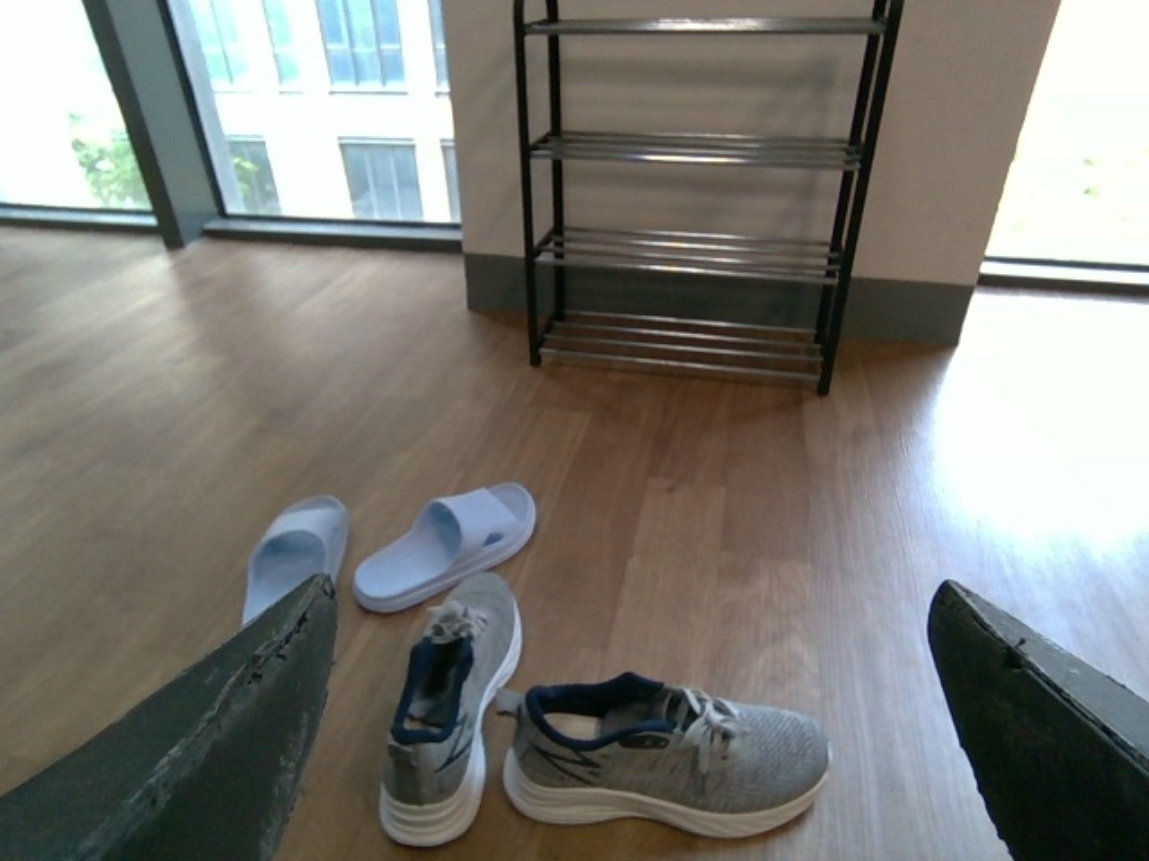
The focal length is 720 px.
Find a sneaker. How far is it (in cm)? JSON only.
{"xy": [464, 655], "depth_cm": 59.0}
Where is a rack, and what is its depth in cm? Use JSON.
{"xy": [772, 354], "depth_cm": 126.4}
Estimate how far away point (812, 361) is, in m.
1.248
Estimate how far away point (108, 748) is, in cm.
6.7
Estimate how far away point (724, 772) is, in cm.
54.6
